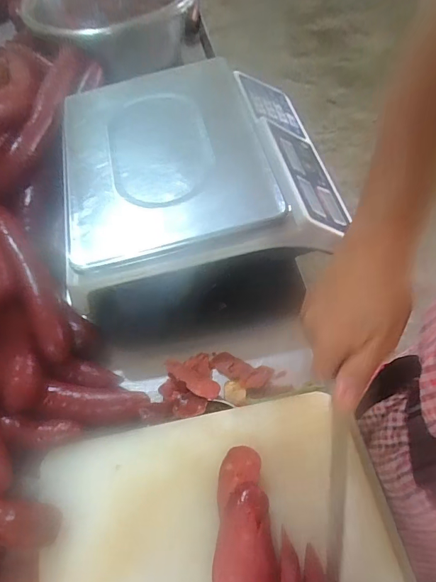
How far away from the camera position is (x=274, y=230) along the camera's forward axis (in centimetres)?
42.5

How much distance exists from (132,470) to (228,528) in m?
0.11

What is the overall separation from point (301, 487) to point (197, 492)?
0.308ft

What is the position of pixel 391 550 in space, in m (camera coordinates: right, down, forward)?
(0.147, 0.217, 0.291)

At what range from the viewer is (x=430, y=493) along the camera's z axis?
27.3cm

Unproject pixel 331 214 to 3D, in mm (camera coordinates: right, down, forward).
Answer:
(129, -79, 477)

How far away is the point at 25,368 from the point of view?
37.3 cm

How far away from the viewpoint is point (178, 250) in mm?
417

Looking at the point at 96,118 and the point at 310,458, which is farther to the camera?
the point at 96,118

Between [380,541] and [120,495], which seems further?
[120,495]

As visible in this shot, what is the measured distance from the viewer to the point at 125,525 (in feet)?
1.03

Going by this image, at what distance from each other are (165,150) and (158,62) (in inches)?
15.14

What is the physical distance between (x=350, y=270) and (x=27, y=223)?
390mm

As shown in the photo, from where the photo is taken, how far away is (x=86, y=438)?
1.203 feet

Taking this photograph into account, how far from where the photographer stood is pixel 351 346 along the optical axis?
276 millimetres

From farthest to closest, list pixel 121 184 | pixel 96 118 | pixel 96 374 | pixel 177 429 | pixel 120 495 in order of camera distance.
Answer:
pixel 96 118 → pixel 121 184 → pixel 96 374 → pixel 177 429 → pixel 120 495

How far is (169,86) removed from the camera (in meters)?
0.59

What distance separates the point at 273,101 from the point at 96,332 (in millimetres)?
422

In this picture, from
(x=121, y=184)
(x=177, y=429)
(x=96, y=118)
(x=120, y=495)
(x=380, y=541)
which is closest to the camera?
(x=380, y=541)

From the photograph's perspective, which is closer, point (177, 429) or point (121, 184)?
point (177, 429)

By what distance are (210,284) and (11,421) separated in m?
0.27

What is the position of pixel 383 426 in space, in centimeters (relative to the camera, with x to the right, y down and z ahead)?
(14.7, 12.1, 33.0)

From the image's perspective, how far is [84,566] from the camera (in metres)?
0.29
